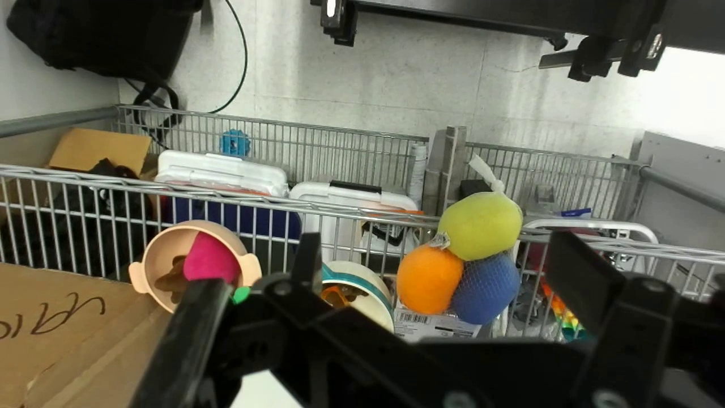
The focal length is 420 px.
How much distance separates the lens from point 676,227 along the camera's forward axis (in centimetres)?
91.3

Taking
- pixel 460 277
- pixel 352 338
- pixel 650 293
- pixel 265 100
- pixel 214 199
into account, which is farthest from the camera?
pixel 265 100

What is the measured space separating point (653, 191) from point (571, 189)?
0.18m

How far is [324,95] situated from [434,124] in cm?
32.4

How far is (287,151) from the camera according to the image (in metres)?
1.18

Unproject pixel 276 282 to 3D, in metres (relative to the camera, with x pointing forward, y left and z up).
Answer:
(0.116, 0.024, -0.022)

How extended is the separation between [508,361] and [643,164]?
46.44 inches

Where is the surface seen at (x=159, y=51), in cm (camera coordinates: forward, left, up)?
(106.5, 51.8, 39.1)

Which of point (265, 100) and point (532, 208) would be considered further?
point (265, 100)

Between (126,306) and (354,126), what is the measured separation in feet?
2.76

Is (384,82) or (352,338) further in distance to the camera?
(384,82)

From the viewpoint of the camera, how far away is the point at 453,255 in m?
0.44

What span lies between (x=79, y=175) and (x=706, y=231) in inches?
42.97

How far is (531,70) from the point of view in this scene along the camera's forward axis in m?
1.11

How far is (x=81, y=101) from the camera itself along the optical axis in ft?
3.55

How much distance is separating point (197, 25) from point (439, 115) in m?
0.72

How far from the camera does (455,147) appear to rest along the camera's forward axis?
1010 millimetres

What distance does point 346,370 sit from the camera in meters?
0.09

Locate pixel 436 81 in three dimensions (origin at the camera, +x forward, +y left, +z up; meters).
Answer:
(1.139, -0.205, 0.336)

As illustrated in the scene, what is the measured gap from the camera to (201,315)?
0.10 meters

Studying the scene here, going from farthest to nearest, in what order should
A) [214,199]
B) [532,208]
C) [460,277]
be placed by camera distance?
[532,208] > [214,199] > [460,277]

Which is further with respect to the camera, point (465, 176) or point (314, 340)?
point (465, 176)

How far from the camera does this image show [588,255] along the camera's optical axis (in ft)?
0.45
